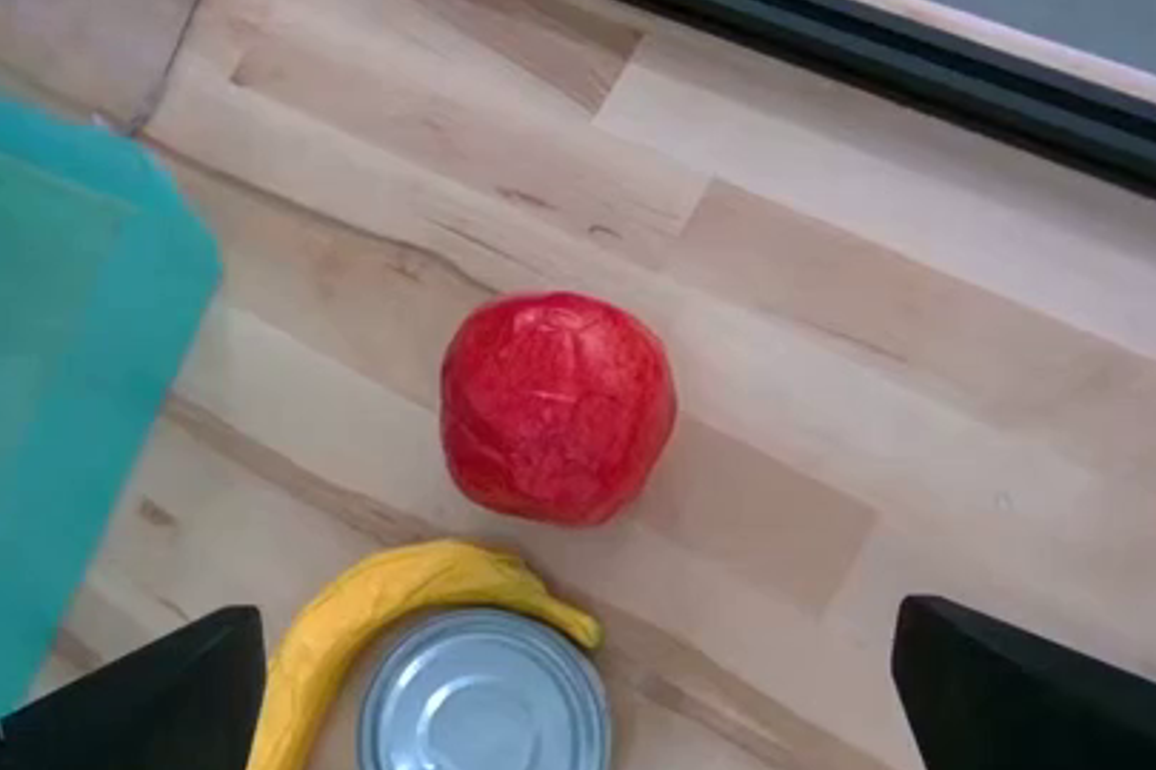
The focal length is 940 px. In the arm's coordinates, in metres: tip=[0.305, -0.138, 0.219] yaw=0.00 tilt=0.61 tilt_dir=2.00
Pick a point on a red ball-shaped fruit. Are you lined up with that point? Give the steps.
Red ball-shaped fruit: pixel (555, 406)
Where the gripper would land if lowered straight down: (724, 675)
Gap right in the picture ≈ -0.042 m
Gap up in the picture ≈ 0.078 m
Picture right, in the arm's axes = (cos(yaw), sin(yaw)) = (cos(0.00), sin(0.00)) = (1.000, 0.000)
Picture up, in the arm's axes = (-sin(yaw), cos(yaw)) = (0.000, 1.000)
Move = gap right × picture right + gap up × picture up = -0.042 × (1.000, 0.000) + 0.078 × (0.000, 1.000) = (-0.042, 0.078) m
Goal = tip + move = (0.305, -0.138) + (-0.042, 0.078) = (0.263, -0.060) m
Distance to move = √((-0.042)² + 0.078²) = 0.089 m
Lined up (within 0.02 m)? 0.089 ≥ 0.02, so no
